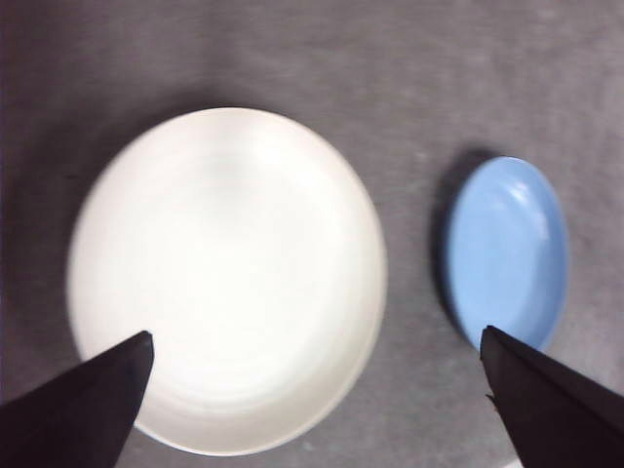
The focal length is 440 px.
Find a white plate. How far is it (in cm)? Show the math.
Position in the image: (226, 278)
Edges: (124, 148), (333, 409)
Apparent size = √((333 − 124)² + (409 − 148)²) = 334 px
Actual size ≈ 21.0 cm
Distance = focal length × actual size ÷ apparent size = 440 × 21.0 ÷ 334 = 27.7 cm
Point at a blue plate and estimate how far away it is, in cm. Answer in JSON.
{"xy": [507, 249], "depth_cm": 44.6}
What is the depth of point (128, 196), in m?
0.239
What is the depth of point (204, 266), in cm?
27.2
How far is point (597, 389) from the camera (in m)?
0.086
